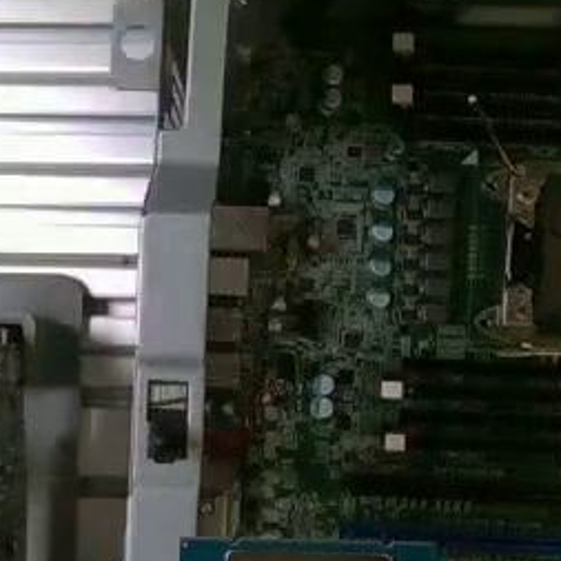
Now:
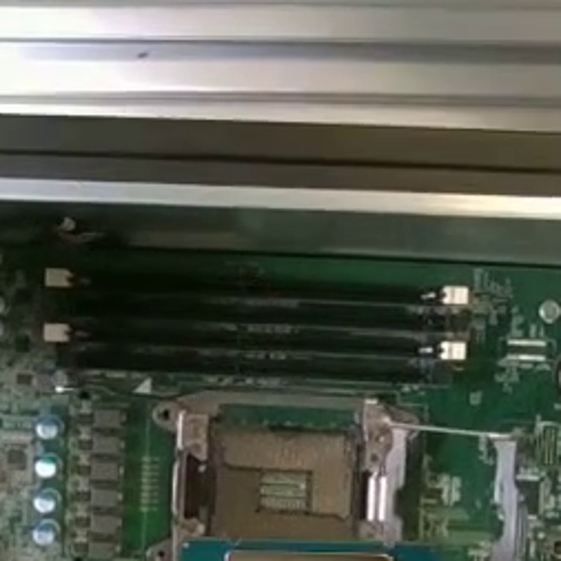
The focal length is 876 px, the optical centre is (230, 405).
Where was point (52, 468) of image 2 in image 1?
[389, 233]
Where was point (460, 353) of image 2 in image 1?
out of view
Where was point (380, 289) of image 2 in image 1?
out of view
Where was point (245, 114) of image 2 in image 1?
out of view
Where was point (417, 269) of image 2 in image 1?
out of view
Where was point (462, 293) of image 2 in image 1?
out of view
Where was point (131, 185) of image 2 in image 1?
out of view
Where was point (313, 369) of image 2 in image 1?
out of view
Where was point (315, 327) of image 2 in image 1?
out of view
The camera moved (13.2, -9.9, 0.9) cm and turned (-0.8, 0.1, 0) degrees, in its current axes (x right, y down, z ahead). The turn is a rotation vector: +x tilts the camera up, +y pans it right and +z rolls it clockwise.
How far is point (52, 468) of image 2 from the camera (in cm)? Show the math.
In image 1: (389, 233)
Lens distortion: small
Without the rotation = (389, 233) rotated by (0.8, -0.1, 0) degrees = (388, 220)
Shift in x = 388 - 52 = 336 px
Pixels from centre = 388 - 230 = 158 px
Depth = (focal length * move right - pixels from centre * move ahead) / shift = (876 * 13.2 - 158 * 0.9) / 336 = (11563.2 - 142.2) / 336 = 11421 / 336 = 34.0 cm
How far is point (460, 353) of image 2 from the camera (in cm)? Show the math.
In image 1: out of view, so can't triangulate
Depth ≈ 32.3 cm
